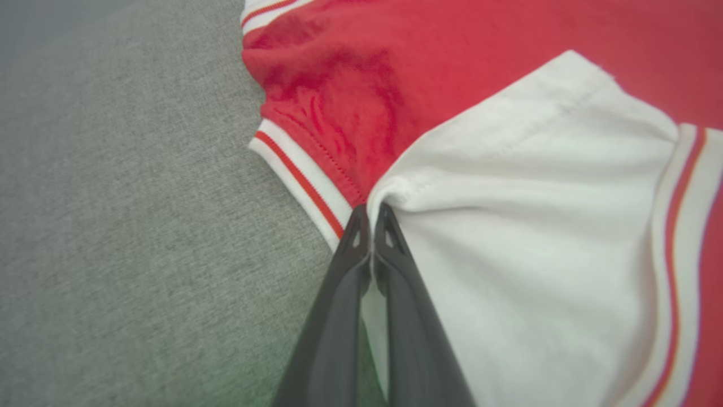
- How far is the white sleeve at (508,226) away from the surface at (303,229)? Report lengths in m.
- 0.071m
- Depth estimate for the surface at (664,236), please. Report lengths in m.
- 0.086m
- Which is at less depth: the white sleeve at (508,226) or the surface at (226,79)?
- The white sleeve at (508,226)
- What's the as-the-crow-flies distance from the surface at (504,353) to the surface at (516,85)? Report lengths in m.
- 0.098m
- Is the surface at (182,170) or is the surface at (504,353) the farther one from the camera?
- The surface at (182,170)
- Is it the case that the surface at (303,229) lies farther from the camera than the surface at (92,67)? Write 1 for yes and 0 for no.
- 0
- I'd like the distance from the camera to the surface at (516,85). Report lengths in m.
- 0.109m
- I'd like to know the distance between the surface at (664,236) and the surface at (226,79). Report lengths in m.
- 0.181m
